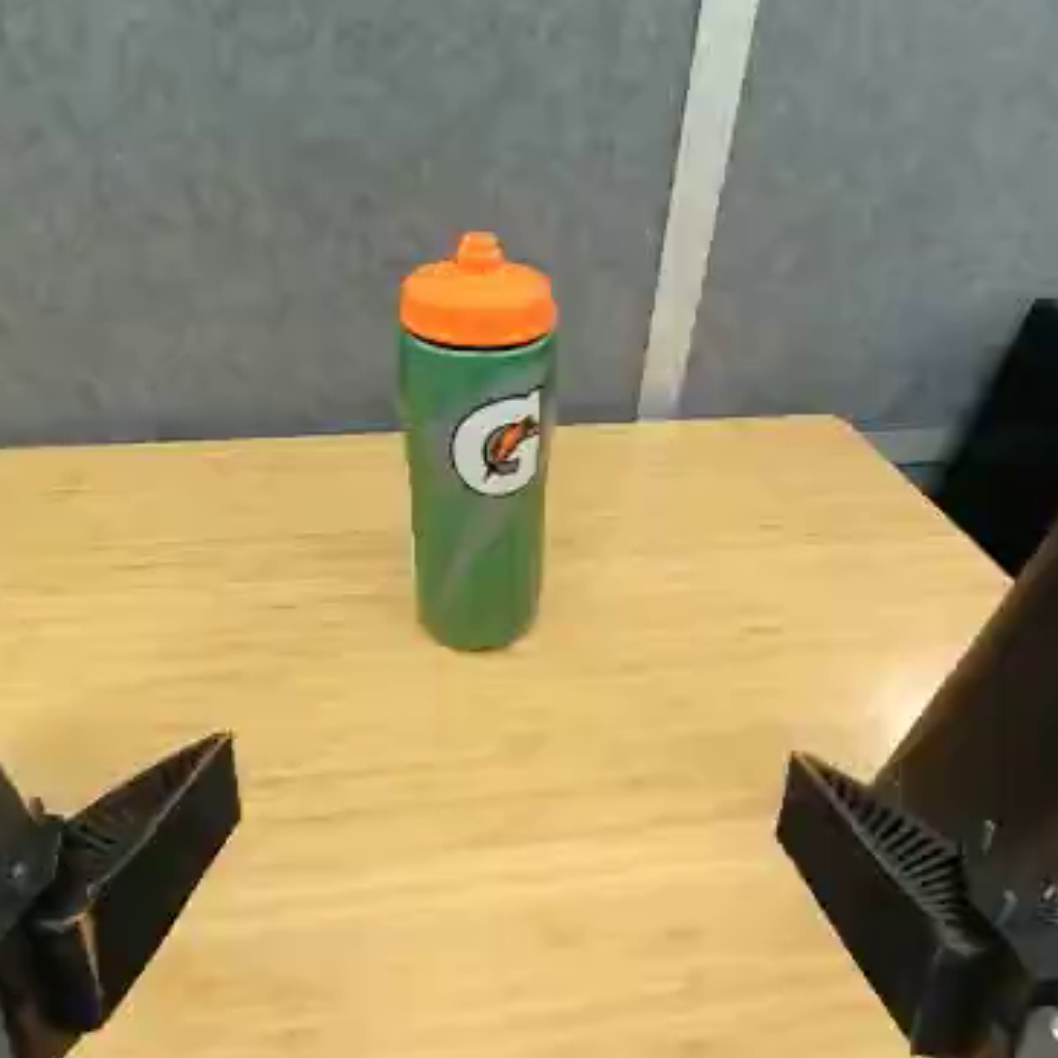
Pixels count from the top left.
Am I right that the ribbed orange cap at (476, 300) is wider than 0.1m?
No

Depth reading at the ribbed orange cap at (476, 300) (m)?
0.292

